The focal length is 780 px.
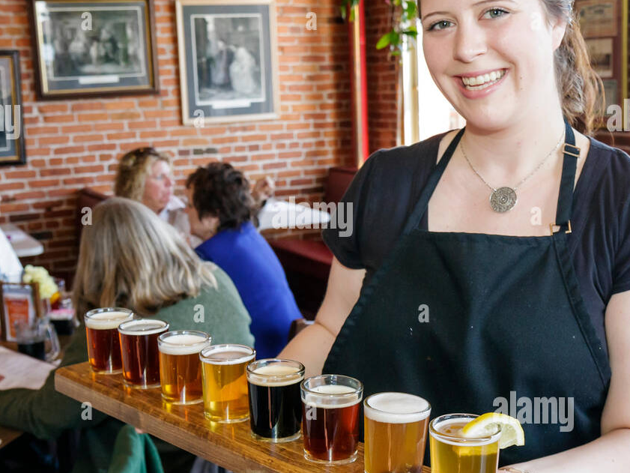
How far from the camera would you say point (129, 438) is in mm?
1624

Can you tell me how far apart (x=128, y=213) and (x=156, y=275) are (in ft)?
0.74

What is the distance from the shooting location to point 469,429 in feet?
3.04

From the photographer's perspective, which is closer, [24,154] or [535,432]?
[535,432]

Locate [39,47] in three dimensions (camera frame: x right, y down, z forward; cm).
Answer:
(-190, -130, 536)

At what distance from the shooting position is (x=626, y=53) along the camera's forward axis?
175 inches

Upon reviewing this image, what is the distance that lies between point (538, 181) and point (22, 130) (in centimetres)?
484

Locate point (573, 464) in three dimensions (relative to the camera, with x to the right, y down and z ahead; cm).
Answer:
(34, 30, 102)

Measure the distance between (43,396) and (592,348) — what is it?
153 cm

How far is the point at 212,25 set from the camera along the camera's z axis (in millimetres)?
5948

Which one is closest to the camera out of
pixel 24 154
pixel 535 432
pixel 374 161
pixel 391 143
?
pixel 535 432

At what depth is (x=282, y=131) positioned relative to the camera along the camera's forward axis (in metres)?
6.39

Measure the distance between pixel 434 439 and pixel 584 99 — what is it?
0.77 m

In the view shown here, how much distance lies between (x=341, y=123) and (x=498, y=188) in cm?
543

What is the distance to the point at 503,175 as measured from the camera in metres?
1.30

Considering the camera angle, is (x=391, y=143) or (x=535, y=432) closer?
(x=535, y=432)

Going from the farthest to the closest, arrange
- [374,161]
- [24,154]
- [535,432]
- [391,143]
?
[391,143]
[24,154]
[374,161]
[535,432]

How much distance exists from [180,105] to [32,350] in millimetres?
3476

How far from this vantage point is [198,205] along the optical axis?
353 centimetres

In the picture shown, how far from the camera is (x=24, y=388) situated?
2.24 meters

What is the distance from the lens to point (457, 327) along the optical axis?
1230 millimetres

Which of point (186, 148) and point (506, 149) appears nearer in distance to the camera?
point (506, 149)

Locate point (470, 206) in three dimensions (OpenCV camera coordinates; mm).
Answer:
(264, -51, 1319)
